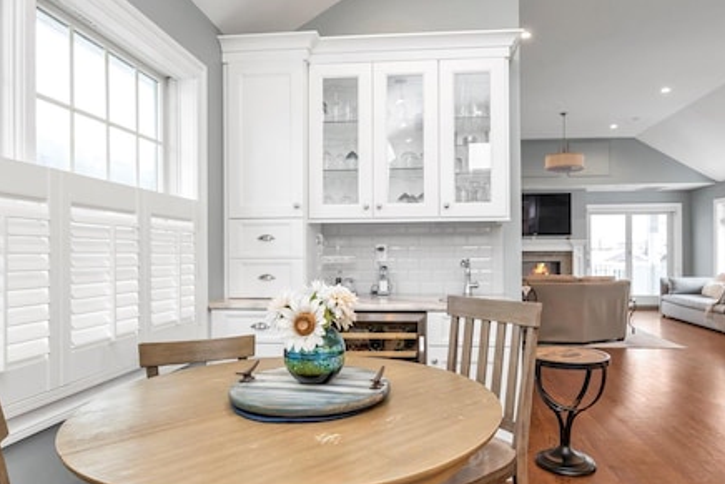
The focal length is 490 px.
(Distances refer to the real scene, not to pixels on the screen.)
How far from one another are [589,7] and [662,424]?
339 cm

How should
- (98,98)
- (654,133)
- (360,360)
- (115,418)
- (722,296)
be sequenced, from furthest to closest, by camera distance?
(654,133), (722,296), (98,98), (360,360), (115,418)

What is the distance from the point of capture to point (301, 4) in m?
3.14

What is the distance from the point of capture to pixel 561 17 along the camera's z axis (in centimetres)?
433

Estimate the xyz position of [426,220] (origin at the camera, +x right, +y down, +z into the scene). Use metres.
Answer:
(0.40, -0.13, 2.97)

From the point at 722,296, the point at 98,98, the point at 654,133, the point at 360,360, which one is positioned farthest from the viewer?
the point at 654,133

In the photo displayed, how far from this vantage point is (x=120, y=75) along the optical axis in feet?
7.64

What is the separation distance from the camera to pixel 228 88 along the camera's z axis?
10.1 ft

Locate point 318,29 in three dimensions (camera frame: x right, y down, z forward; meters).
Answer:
(-0.28, -1.41, 3.28)

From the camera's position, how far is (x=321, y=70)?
305 centimetres

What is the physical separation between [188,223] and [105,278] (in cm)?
71

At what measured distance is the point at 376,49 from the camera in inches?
118

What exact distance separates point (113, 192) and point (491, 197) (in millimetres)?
1964

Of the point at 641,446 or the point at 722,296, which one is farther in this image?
the point at 722,296

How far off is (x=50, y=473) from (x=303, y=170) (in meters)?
1.89

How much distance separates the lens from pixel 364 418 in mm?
1196

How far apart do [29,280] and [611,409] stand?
138 inches

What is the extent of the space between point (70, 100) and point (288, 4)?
5.22 feet

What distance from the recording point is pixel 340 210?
305 cm

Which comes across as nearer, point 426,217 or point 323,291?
point 323,291

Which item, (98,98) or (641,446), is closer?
(98,98)

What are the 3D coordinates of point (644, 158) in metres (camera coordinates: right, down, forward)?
(5.08, -1.49, 8.51)

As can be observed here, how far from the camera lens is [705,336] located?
6.10m
